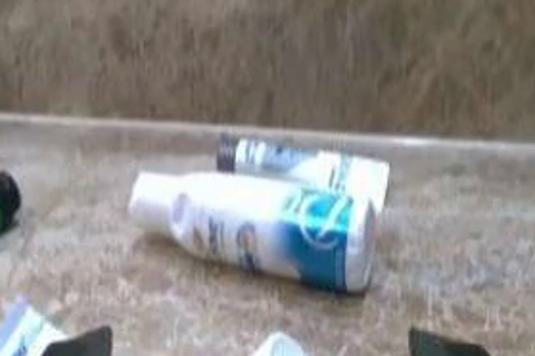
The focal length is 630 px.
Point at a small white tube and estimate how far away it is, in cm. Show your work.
Pixel: (252, 222)
Edges: (130, 202), (373, 249)
Apparent size = √((373 - 130)² + (249 - 202)²) = 248 px
Physical size ≈ 14.0 cm
Distance = focal length · physical size / apparent size = 630 · 14.0 / 248 = 35.6 cm
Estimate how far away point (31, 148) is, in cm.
50.5
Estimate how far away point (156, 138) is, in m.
0.503
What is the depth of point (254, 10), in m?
0.484
